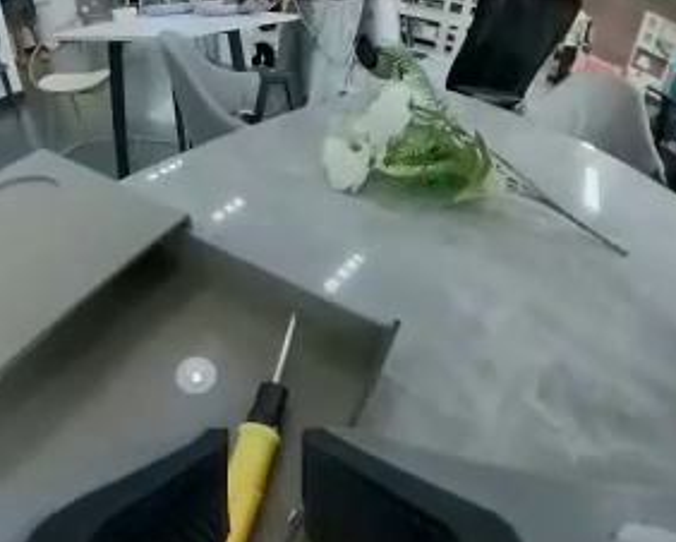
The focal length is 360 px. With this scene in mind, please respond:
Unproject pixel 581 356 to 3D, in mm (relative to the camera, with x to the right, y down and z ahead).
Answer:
(175, 61, 242)

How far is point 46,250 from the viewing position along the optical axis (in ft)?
0.546

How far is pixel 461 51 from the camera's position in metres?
1.455

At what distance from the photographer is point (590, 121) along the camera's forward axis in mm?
1114

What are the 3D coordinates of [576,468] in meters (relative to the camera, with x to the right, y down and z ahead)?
(0.141, 0.113, 0.184)

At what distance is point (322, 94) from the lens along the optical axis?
4.861 feet

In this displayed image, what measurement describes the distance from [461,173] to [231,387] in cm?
28.2

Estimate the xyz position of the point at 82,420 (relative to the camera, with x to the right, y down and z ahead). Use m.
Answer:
(-0.124, 0.078, 0.145)

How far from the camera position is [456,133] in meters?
0.327

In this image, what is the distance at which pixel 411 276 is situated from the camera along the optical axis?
27.1 centimetres

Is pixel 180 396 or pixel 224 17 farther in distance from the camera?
pixel 224 17

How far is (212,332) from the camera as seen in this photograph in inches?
7.93

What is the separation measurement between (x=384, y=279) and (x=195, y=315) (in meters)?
0.134

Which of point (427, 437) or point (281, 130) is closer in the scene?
point (427, 437)

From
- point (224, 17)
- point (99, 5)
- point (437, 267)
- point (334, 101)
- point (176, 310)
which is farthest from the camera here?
point (99, 5)

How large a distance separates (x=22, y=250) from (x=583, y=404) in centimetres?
36.1

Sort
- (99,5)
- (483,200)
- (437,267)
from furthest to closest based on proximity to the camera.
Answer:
1. (99,5)
2. (483,200)
3. (437,267)

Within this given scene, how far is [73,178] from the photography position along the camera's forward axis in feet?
0.707

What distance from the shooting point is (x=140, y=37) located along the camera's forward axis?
2.523 feet

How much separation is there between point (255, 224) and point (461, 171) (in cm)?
20.1

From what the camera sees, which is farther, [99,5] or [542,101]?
[99,5]

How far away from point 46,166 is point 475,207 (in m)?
0.391

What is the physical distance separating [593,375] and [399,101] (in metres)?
0.265
